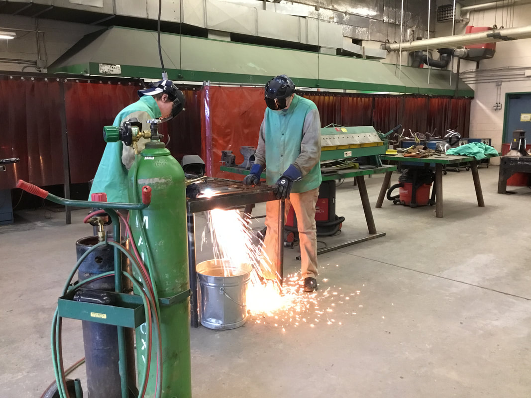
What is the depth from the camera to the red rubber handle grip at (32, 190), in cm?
134.1
